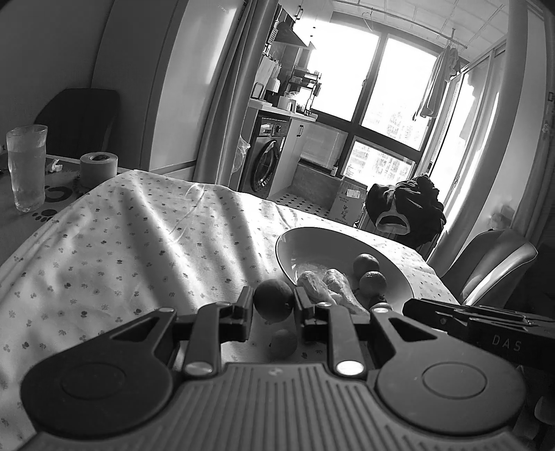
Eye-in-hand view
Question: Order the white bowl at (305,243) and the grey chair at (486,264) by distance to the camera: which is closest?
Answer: the white bowl

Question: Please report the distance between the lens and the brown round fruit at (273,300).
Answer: 0.14 m

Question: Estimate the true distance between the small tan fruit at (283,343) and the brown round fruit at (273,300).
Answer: 0.11 m

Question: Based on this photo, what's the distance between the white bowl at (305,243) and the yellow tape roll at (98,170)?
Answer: 0.39 m

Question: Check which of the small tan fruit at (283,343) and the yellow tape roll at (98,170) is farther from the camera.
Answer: the yellow tape roll

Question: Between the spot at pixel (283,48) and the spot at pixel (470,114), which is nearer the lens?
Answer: the spot at pixel (470,114)

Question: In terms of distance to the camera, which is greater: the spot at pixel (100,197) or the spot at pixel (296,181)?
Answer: the spot at pixel (296,181)

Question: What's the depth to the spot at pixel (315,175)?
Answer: 2.81 m

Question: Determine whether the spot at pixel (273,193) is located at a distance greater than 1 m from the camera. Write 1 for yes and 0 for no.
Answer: 1

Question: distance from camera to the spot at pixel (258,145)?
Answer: 1.72 m

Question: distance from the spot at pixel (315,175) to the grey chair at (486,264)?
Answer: 2.13 m

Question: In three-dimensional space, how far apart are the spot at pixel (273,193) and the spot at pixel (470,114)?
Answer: 2.00 m

